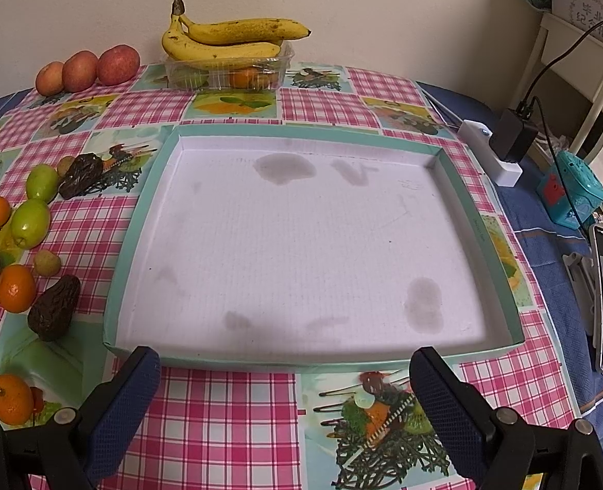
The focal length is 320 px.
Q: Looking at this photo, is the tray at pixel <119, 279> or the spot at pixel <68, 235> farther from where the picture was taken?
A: The spot at pixel <68, 235>.
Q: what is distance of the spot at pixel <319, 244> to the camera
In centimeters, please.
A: 24.1 centimetres.
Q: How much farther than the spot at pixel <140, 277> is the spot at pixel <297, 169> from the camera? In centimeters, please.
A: 9.1 centimetres.
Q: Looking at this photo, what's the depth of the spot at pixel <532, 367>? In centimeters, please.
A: 19.4 centimetres.
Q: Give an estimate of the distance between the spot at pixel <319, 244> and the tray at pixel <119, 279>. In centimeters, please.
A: 14.6 centimetres.
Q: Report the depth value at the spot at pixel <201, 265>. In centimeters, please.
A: 21.7 centimetres.
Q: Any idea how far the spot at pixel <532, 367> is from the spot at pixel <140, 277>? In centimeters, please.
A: 31.5 centimetres.
